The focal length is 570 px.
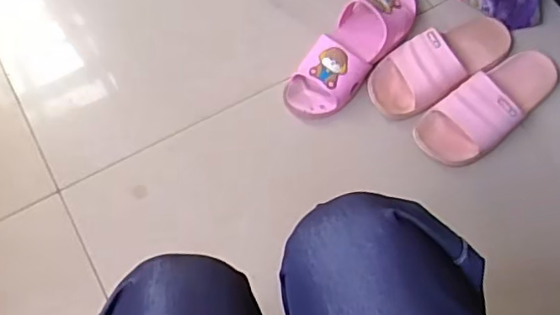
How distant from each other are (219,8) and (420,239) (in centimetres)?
60.1

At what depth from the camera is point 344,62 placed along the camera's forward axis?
31.14 inches

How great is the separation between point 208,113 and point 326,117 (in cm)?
16.8

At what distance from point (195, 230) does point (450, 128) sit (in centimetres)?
37.7

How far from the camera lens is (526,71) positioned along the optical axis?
2.789 feet

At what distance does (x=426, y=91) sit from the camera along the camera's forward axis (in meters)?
0.79

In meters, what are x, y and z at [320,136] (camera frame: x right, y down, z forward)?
(0.059, -0.031, 0.823)

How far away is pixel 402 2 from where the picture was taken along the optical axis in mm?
827

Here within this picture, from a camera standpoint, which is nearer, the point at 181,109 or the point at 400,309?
the point at 400,309

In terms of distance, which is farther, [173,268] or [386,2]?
[386,2]

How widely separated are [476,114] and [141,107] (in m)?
0.47

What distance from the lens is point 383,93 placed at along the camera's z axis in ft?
2.71

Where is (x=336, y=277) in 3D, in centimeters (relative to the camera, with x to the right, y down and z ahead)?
(3.3, 6.9, 32.4)

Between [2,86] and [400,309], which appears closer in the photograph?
[400,309]

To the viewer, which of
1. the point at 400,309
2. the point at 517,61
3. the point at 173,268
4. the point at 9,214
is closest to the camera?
the point at 400,309

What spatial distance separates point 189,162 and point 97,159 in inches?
5.10

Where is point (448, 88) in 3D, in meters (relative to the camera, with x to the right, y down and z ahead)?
(0.235, -0.097, 0.783)

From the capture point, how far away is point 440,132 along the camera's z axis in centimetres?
79.4

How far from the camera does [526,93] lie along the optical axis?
0.85 metres

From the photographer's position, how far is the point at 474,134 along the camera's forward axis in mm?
769

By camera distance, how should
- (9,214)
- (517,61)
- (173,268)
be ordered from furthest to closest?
(517,61)
(9,214)
(173,268)

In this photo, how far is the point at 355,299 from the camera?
1.047 ft

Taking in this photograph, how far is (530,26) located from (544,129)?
164 millimetres
